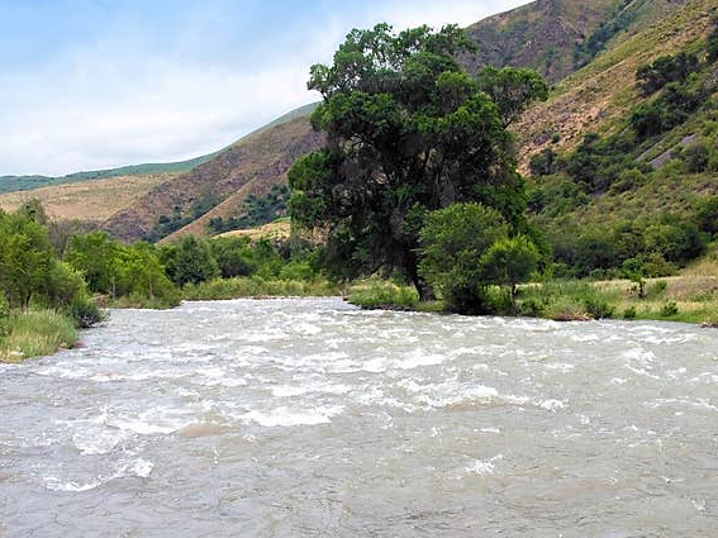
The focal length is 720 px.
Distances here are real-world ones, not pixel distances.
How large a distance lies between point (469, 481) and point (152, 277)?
55057 millimetres

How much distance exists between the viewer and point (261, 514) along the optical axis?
652cm

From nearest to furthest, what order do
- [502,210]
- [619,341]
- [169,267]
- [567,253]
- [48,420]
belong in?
[48,420], [619,341], [502,210], [567,253], [169,267]

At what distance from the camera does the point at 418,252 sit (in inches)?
1394

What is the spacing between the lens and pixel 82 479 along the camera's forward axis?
25.9 ft

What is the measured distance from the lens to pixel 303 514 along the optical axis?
6474mm

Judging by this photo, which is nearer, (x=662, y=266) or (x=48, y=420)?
(x=48, y=420)

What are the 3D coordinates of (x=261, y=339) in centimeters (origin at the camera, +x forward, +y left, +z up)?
(2401, 320, -236)

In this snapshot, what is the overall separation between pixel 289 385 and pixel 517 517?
26.6 ft

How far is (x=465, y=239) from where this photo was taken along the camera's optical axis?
3259 centimetres

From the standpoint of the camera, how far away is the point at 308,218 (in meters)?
40.4

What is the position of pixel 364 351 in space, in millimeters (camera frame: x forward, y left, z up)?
(19487, -152, -2235)

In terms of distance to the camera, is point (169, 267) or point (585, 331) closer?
point (585, 331)

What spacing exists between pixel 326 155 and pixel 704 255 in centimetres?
2393

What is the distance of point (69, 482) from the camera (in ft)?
25.4

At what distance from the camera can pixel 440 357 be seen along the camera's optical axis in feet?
56.8

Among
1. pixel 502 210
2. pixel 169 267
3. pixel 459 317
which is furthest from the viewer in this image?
pixel 169 267

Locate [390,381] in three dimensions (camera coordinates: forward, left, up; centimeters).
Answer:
(1387, -62, -219)

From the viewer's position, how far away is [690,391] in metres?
11.8

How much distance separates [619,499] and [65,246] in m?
79.7

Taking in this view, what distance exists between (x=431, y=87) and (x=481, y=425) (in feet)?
107

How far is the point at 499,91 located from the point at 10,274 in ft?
88.6

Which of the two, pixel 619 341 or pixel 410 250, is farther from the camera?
pixel 410 250
